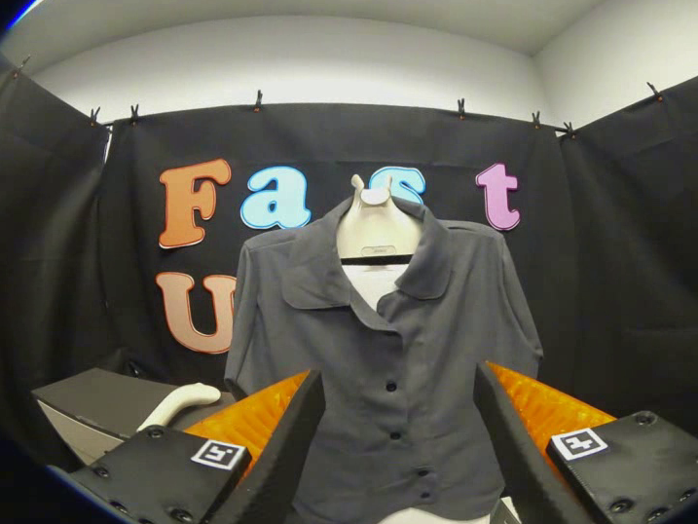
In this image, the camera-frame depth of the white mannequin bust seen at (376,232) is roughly 45 centimetres.
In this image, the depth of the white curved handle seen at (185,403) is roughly 53 centimetres.
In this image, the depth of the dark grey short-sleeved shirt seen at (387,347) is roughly 41 centimetres.
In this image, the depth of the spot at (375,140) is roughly 112 centimetres.
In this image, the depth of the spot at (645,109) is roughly 67 centimetres.
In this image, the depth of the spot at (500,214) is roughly 109 centimetres.
